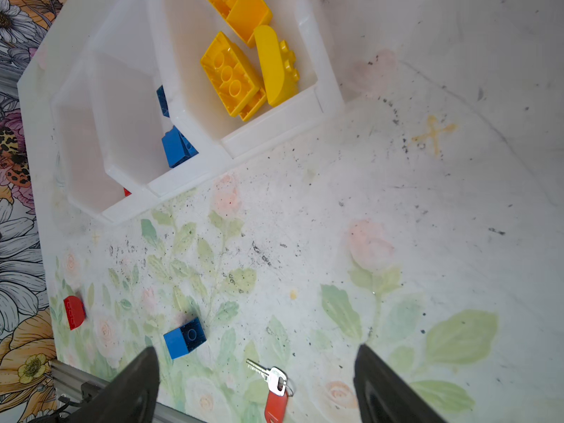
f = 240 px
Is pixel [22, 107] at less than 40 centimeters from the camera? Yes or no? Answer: No.
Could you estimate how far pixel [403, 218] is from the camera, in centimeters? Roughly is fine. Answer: About 20 centimeters.
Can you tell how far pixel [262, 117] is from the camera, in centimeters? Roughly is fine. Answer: It's about 20 centimeters away.
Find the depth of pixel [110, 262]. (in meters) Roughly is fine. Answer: Somewhere near 0.40 meters.
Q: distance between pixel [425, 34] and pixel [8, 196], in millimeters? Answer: About 902 millimeters apart.
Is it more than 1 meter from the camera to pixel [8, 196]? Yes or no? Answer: No.
